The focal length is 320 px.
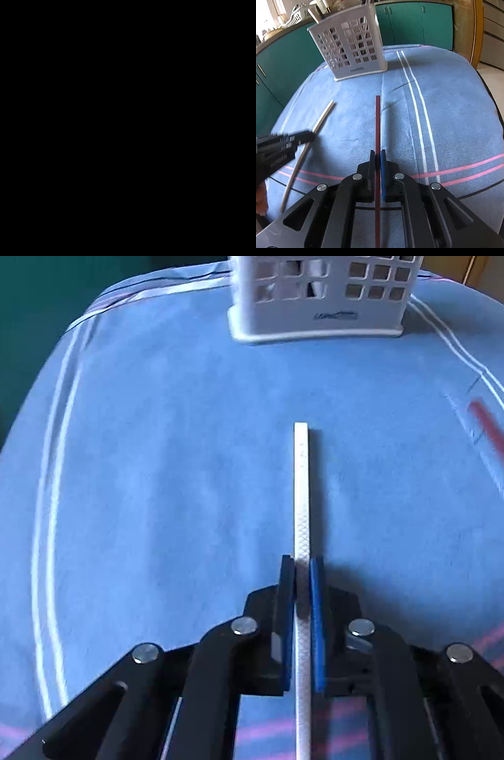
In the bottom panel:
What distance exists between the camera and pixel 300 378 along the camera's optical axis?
0.19 m

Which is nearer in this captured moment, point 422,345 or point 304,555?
point 304,555

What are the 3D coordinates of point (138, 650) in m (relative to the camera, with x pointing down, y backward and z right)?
(0.036, -0.072, -0.030)

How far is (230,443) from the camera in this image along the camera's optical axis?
166 mm

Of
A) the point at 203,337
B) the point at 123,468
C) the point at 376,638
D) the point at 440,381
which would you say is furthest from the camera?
the point at 203,337

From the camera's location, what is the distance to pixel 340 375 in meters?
0.19

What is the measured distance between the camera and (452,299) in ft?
0.77

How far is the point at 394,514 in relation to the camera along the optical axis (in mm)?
142

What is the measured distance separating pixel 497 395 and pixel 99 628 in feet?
0.96

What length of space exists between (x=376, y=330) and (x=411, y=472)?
0.13m

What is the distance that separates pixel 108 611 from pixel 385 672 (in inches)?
4.54

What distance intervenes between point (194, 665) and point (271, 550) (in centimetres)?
7.7

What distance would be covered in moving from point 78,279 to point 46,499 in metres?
0.92

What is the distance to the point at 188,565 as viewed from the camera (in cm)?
13.6

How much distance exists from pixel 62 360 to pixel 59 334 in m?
0.66

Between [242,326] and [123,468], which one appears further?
[242,326]

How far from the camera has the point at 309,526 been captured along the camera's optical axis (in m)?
0.14

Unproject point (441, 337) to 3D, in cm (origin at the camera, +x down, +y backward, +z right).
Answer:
(-14.6, -20.9, 15.9)

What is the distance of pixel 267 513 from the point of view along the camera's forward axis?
14.6cm

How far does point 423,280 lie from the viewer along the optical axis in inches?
9.88

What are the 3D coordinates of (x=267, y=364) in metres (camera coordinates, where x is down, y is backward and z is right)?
(-0.093, -0.194, 0.008)

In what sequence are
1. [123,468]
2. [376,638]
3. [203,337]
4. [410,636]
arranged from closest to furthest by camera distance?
[376,638]
[410,636]
[123,468]
[203,337]

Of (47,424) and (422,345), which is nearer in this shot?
(47,424)
